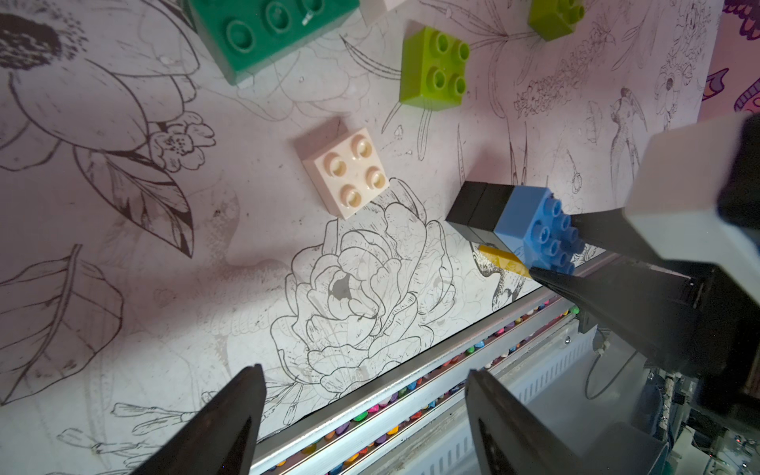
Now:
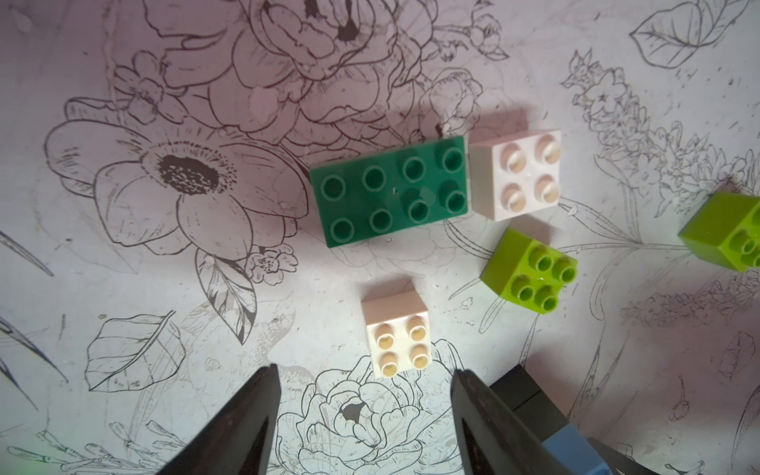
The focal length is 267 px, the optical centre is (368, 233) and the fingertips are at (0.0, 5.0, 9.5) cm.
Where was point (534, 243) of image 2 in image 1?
[429, 30]
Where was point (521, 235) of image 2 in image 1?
[417, 32]
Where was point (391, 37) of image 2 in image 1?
out of view
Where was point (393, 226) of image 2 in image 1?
[294, 24]
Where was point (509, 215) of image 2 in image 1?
[398, 4]
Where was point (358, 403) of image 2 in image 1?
[343, 277]
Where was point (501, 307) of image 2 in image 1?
[428, 128]
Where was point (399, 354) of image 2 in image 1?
[356, 184]
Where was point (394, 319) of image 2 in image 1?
[338, 145]
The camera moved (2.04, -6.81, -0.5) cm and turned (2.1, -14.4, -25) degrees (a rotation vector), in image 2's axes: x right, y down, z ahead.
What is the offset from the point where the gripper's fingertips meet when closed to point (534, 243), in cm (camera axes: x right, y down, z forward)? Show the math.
In image 1: (429, 30)
Lens distortion: small
Without the rotation = (429, 30) rotated by (-2.1, 14.4, 25) degrees = (592, 83)
Shift in y = 83 - 243 = -160 px
Pixels from centre = 83 - 233 = -150 px
Depth = (focal length * move down - pixels from centre * move ahead) / shift = (267 * (-6.81) - (-150) * (-0.5)) / (-160) = (-1818.27 - 75) / (-160) = -1893.27 / (-160) = 11.8 cm
Right of the camera = (x - centre x) * depth / focal length = (534 - 368) * 11.8 / 267 = 7.3 cm
Down from the camera = (y - centre y) * depth / focal length = (243 - 233) * 11.8 / 267 = 0.4 cm
From the fingertips = (right, down, depth) - fingertips = (7.3, 0.4, 11.8) - (0.0, 5.0, 9.5) = (7.3, -4.6, 2.3) cm
If I closed now, would that point be between the fingertips? no
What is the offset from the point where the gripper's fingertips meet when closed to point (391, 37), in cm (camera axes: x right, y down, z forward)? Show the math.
In image 1: out of view, so can't triangulate
Depth by eye: about 11.0 cm
Right of the camera: about 1.0 cm
Down from the camera: about -7.6 cm
From the fingertips = (right, down, depth) - fingertips = (1.0, -7.6, 11.0) - (0.0, 5.0, 9.5) = (1.0, -12.6, 1.5) cm
If I closed now, would that point be between the fingertips? no
